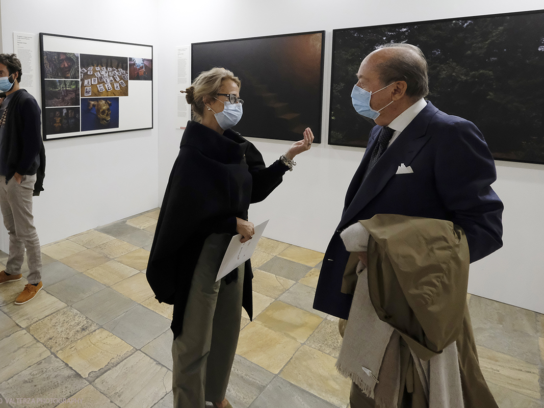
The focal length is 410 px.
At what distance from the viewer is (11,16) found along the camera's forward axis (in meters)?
4.18

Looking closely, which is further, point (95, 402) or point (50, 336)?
point (50, 336)

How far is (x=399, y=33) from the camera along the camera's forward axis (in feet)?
12.5

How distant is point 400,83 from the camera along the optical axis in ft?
5.33

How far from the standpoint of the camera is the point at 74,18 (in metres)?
4.74

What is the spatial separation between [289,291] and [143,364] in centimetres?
153

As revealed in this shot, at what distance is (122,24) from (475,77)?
4.30 m

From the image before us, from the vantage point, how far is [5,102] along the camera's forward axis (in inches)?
141

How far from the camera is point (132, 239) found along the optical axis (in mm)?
5165

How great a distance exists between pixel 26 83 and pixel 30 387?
10.6 feet

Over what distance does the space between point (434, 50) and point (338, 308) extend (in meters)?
2.88

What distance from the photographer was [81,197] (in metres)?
5.21

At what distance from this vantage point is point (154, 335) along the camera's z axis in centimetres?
315

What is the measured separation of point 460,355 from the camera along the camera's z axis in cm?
148

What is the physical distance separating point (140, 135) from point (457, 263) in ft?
17.6

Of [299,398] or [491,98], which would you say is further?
[491,98]

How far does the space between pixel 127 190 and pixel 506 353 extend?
4.95 meters

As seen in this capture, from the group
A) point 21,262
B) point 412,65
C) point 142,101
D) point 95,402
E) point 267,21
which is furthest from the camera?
point 142,101

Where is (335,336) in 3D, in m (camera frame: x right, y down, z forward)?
(0.49, 1.03, 3.16)

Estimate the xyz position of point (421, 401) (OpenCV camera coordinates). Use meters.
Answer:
(0.53, 0.70, 1.43)

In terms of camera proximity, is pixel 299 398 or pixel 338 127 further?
pixel 338 127

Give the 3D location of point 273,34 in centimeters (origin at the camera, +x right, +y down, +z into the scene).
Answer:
(2, -194, 469)

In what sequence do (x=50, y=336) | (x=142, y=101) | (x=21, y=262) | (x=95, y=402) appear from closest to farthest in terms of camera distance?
(x=95, y=402)
(x=50, y=336)
(x=21, y=262)
(x=142, y=101)
